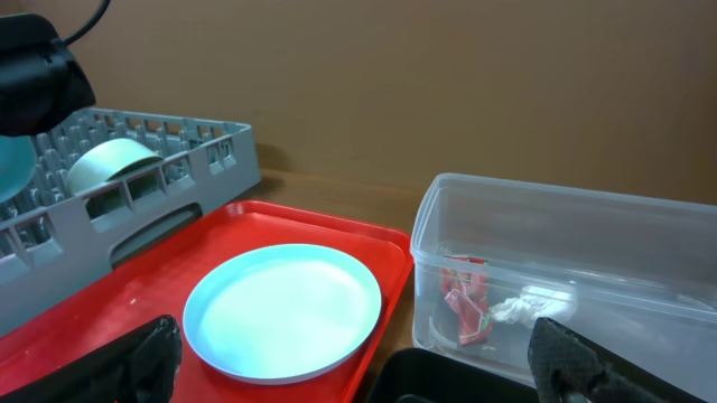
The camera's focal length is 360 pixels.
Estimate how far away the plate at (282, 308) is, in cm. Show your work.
True span ≈ 17.8 cm
Edge pixels: (184, 314), (379, 314)
Apparent span = 379 - 184 = 195 px
Distance from the camera = focal length * true span / apparent span = 360 * 17.8 / 195 = 32.9 cm
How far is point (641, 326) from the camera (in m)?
0.239
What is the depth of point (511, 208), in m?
0.405
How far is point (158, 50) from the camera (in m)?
0.702
